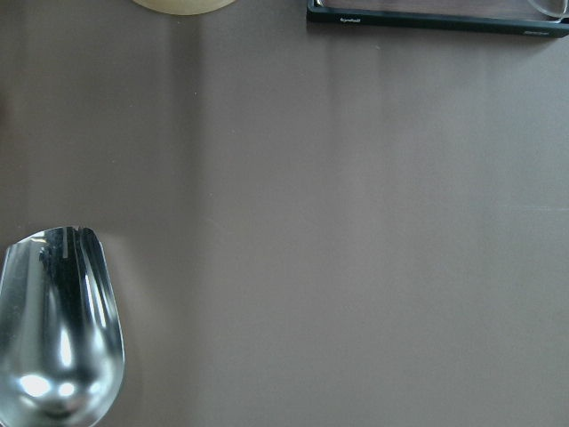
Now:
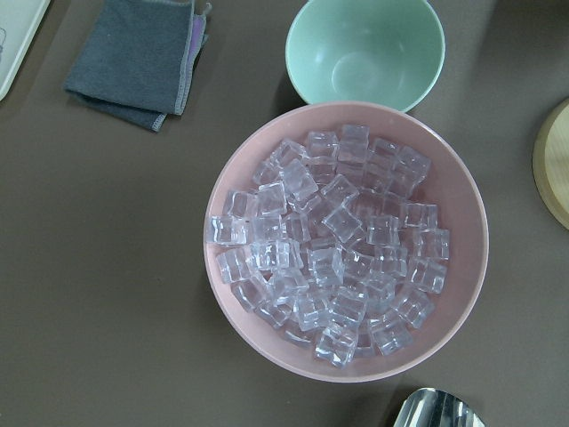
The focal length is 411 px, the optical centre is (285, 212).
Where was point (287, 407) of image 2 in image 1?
out of view
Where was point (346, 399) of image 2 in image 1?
out of view
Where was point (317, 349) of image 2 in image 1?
out of view
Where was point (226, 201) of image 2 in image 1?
out of view
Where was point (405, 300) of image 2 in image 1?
out of view
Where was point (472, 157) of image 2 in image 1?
out of view
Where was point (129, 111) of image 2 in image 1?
out of view
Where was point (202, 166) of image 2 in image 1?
out of view
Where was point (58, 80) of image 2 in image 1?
out of view
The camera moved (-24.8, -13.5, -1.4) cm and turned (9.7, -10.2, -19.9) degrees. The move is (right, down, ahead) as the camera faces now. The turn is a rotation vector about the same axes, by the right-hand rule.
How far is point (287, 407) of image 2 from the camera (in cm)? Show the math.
Same point in image 1: out of view, so can't triangulate
Depth by eye ≈ 36.8 cm
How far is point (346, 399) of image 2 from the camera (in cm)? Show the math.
Same point in image 1: out of view, so can't triangulate
Depth by eye ≈ 36.3 cm
